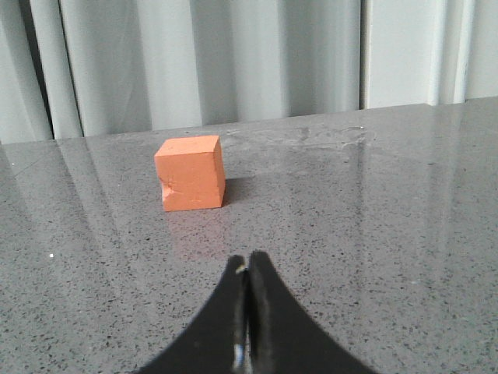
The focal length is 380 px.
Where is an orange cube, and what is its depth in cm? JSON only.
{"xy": [189, 163], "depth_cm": 37.6}
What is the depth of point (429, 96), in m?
0.704
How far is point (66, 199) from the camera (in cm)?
45.3
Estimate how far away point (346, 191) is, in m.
0.404
